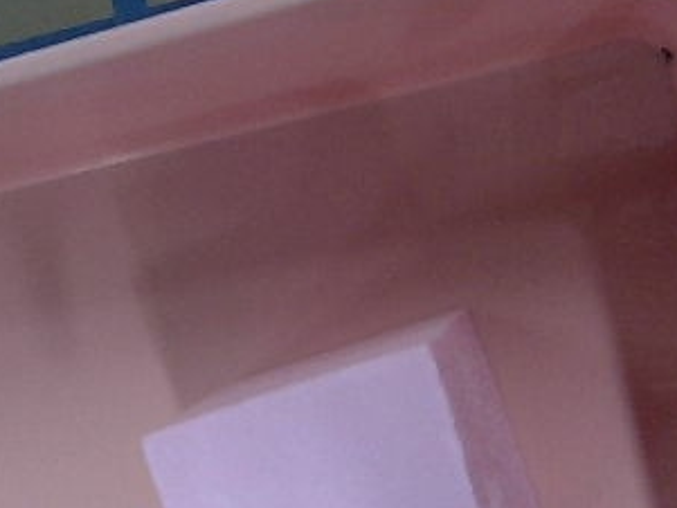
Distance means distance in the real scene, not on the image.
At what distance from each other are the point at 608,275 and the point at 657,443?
4.0 cm

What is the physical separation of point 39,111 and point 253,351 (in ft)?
0.317

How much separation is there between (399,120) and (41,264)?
106mm

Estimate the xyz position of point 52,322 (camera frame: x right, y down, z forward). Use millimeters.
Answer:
(-78, 19, 282)

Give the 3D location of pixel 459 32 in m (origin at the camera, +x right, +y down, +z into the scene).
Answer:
(0.024, -0.044, 0.205)

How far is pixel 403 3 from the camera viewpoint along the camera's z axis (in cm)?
17.0

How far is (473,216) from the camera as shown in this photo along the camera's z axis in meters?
0.254

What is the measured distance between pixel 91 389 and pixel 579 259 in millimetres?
132

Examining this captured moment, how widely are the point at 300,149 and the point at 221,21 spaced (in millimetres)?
104

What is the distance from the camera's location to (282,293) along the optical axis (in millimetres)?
266

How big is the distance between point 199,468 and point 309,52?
3.35 inches

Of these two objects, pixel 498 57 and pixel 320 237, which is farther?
pixel 320 237

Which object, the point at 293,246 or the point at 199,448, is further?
the point at 293,246

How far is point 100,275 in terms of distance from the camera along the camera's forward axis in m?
0.277

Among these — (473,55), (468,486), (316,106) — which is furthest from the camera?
(316,106)

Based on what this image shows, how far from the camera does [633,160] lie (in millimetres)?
245

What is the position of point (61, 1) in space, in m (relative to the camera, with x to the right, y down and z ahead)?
(-0.076, -0.069, 0.277)

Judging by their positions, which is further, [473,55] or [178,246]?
[178,246]

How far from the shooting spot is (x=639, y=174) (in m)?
0.245

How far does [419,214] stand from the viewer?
0.257 meters

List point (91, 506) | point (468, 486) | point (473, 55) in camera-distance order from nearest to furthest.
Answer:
point (468, 486), point (473, 55), point (91, 506)

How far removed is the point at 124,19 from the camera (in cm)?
27.4

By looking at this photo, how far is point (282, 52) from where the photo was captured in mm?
189
